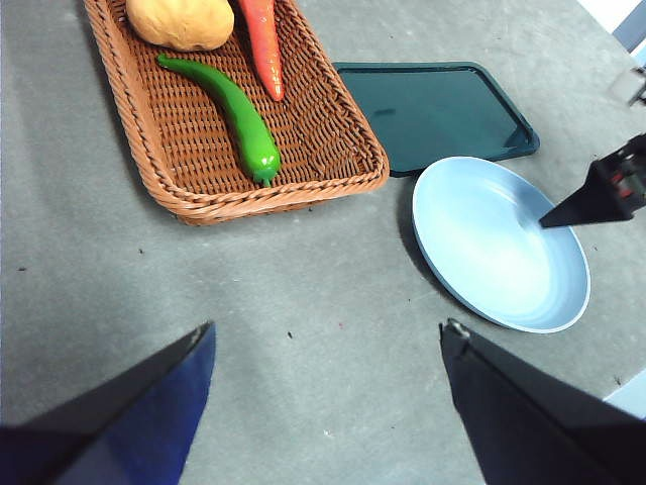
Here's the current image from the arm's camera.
Q1. Is the pepper at (x=252, y=133) more than 800 mm from where the picture was taken?
A1. no

Q2. depth from camera for the carrot at (x=264, y=45)
A2. 438 mm

Q3. Tell me the distance between the camera and point (x=521, y=151).
A3. 569 mm

Q4. Determine whether point (x=599, y=108) is positioned farther from the camera than point (x=101, y=146).
A4. yes

